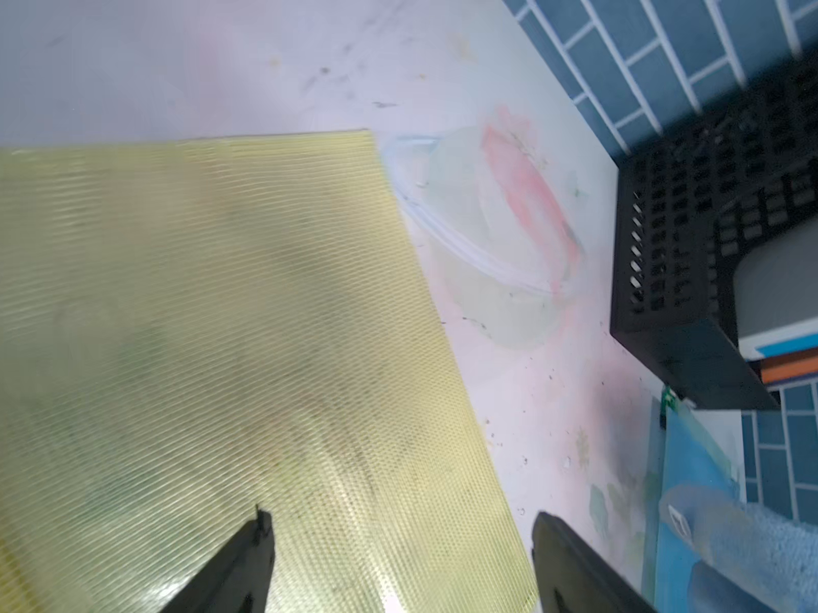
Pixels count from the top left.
How far away from the fingertips is the smudgy yellow document bag at [161, 318]?
~5.3 in
